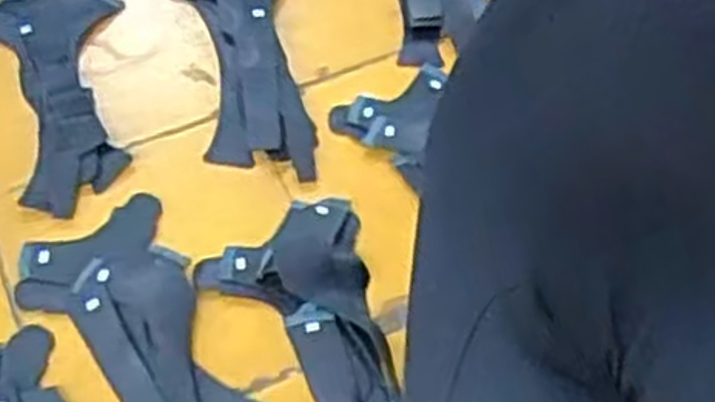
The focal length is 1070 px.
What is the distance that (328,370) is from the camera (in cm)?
69.2

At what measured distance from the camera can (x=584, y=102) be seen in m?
0.259

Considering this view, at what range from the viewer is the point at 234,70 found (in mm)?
797

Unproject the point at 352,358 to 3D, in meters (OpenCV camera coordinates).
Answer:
(-0.004, 0.100, 0.692)

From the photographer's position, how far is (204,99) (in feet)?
2.586

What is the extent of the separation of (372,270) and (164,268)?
141 millimetres

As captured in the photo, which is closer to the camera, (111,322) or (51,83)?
(111,322)

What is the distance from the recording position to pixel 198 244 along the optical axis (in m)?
0.736

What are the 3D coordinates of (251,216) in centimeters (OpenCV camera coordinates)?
(-7.4, 1.0, 74.7)

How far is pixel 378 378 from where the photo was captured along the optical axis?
2.251 ft

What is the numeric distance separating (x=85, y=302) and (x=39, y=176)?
10.1 centimetres

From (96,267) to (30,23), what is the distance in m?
0.210

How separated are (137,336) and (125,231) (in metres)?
0.076

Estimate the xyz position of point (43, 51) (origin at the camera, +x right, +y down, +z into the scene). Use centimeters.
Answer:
(-23.4, -11.1, 79.2)

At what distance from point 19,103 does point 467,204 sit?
57.6cm

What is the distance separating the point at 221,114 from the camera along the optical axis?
2.574 feet

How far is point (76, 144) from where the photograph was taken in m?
0.751

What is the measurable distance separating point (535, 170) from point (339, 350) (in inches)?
17.81

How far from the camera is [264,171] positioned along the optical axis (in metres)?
0.761
